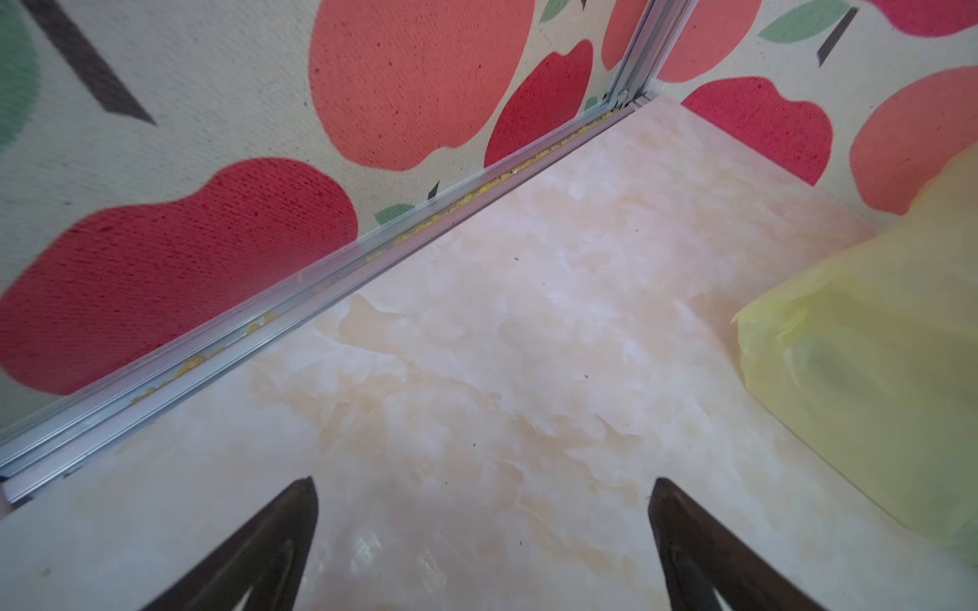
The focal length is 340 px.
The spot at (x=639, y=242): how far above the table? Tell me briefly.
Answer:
Its height is 0.0 centimetres.
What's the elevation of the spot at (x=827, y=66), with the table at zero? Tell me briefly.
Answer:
It's 7.8 centimetres up.
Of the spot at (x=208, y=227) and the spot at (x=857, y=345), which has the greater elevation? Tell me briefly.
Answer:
It's the spot at (x=857, y=345).
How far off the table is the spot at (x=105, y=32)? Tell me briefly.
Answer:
It's 10.5 centimetres up.
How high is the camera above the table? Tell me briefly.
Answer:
The camera is at 17.7 centimetres.
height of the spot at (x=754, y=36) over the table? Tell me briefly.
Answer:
Its height is 7.3 centimetres.
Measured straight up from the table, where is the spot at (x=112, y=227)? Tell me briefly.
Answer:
Its height is 4.0 centimetres.
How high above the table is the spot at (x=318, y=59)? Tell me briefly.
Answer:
Its height is 8.4 centimetres.
